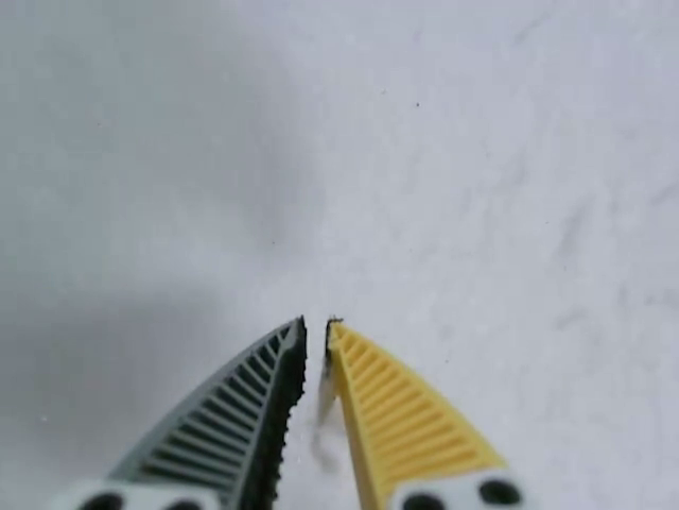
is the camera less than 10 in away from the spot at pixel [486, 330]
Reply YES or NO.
YES
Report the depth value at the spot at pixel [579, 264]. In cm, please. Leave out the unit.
16.2
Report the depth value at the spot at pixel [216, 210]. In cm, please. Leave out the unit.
16.5
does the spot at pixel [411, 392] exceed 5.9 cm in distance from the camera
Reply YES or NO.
YES
